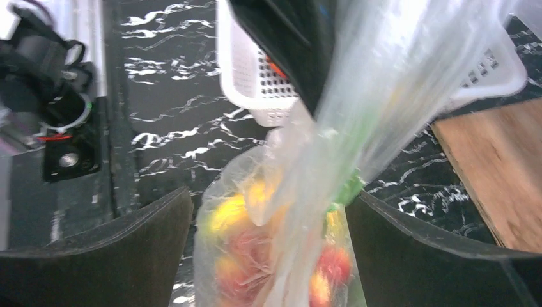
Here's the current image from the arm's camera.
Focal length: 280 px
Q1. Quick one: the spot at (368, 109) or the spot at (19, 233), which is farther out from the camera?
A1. The spot at (19, 233)

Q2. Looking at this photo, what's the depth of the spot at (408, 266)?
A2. 0.081 m

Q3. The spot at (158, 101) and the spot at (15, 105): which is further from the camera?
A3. The spot at (158, 101)

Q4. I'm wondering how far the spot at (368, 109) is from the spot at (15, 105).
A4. 0.393 m

